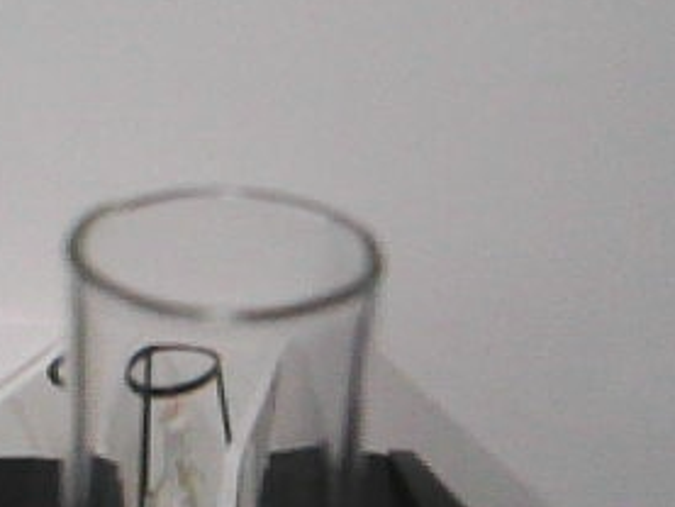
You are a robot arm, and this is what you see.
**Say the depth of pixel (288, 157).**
about 26.4 inches

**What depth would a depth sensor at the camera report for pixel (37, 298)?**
about 28.6 inches

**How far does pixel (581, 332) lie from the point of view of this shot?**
about 26.0 inches

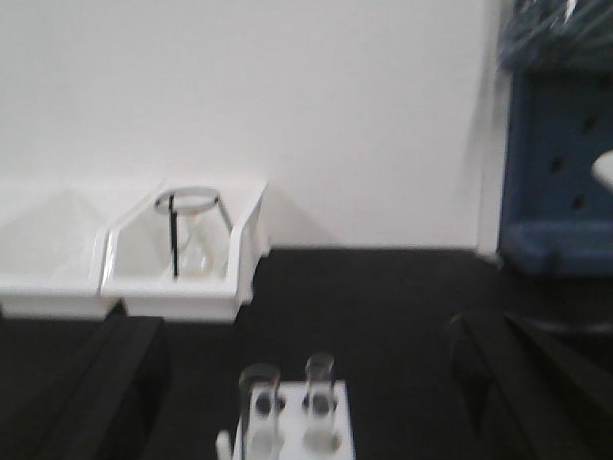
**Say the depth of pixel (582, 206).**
about 27.0 inches

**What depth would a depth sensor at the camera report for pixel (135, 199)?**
about 30.0 inches

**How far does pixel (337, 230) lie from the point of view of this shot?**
about 30.3 inches

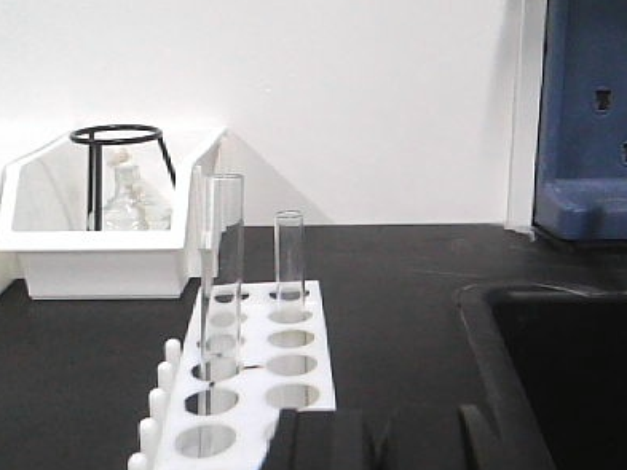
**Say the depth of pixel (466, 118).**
about 33.5 inches

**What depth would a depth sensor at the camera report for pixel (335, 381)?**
about 21.6 inches

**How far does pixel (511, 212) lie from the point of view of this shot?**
about 34.0 inches

